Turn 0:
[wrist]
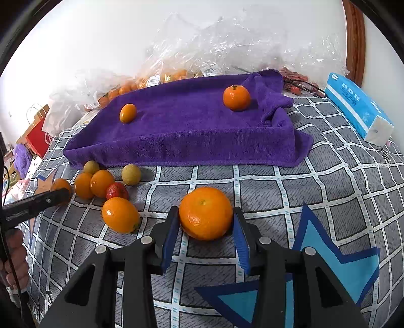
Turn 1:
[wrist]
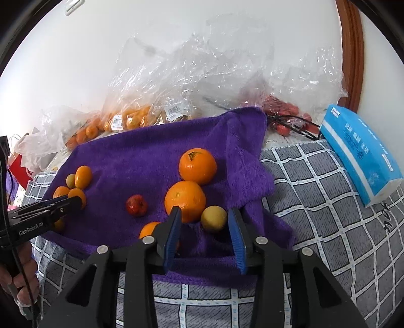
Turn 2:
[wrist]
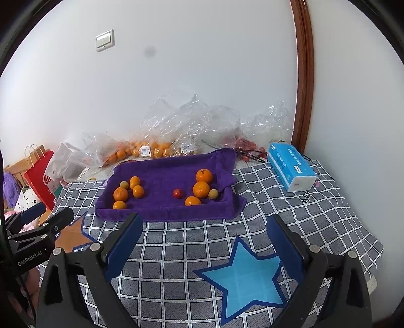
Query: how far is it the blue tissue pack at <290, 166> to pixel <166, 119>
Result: 44.1 centimetres
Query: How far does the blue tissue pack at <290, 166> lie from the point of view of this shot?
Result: 35.3 centimetres
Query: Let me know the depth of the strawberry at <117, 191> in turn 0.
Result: 13.6 centimetres
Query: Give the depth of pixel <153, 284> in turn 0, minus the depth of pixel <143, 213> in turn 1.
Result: -6.8 centimetres
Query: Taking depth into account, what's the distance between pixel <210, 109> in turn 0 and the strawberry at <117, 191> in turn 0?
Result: 18.4 centimetres
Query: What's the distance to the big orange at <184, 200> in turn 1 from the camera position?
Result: 13.4 centimetres
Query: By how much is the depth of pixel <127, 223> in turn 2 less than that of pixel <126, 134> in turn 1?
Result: 16.3 centimetres
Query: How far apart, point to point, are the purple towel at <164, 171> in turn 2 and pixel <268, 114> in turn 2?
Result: 41.2 centimetres
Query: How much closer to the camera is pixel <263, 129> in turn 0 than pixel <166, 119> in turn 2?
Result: 39.9 centimetres
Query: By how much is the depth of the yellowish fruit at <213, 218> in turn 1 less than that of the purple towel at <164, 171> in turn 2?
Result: 34.6 centimetres
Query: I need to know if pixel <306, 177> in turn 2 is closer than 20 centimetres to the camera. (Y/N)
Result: N
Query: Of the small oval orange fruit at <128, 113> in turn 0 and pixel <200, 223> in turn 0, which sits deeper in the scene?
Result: the small oval orange fruit at <128, 113> in turn 0
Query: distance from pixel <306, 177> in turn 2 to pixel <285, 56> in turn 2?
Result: 49.5 centimetres
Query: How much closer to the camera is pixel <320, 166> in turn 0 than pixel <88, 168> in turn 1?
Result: 7.0 centimetres
